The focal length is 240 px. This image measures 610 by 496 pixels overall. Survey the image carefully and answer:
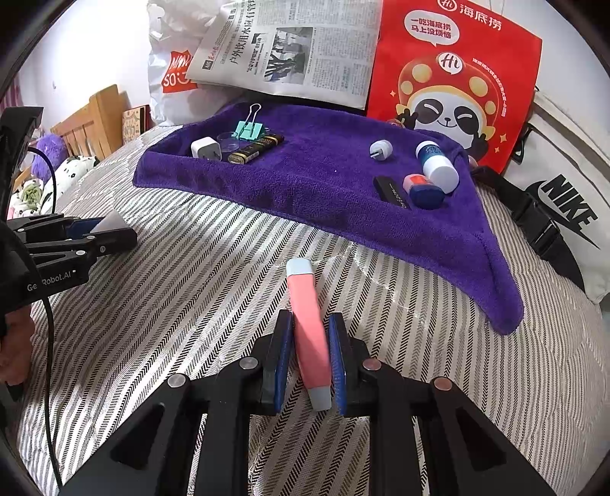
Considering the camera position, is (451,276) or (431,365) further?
(451,276)

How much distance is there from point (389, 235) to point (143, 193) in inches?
9.81

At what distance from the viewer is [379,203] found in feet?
0.464

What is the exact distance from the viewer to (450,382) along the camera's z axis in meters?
0.062

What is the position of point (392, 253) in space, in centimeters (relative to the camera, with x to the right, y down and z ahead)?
(5.9, -0.4, 16.0)

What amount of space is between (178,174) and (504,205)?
0.408 m

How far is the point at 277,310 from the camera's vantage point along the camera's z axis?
5.19 inches

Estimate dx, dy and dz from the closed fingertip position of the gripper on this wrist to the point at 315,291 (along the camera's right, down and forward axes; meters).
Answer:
(0.002, -0.019, 0.000)

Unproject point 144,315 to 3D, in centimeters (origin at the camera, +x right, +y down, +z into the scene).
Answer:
(-10.5, 3.5, 11.9)

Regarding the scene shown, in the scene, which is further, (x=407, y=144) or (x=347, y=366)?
(x=407, y=144)

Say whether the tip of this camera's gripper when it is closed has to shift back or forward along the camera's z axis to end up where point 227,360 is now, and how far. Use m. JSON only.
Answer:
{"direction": "back", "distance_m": 0.020}

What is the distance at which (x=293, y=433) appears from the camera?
0.088 metres

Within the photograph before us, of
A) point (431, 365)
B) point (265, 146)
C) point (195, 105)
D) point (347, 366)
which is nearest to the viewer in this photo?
point (347, 366)

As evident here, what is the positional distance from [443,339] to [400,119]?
287 millimetres

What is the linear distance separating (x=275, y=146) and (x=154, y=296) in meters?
0.217

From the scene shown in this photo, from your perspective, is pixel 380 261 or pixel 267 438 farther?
pixel 380 261

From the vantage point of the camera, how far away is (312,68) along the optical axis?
0.259 m

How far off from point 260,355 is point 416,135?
31.2cm

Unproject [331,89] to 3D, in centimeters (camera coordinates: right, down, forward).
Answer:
(3.0, -24.5, 27.4)

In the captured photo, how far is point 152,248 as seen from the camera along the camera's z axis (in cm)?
15.6

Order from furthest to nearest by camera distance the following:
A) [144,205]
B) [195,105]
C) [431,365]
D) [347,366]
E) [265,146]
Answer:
[195,105] > [265,146] > [144,205] > [431,365] > [347,366]

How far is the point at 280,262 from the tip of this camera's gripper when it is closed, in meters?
0.048

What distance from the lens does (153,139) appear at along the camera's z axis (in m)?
0.317

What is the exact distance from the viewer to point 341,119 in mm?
284

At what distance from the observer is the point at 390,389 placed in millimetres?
63

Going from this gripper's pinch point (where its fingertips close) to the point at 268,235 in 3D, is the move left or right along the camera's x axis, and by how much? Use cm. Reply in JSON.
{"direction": "left", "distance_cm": 3.2}

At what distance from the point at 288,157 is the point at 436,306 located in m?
0.206
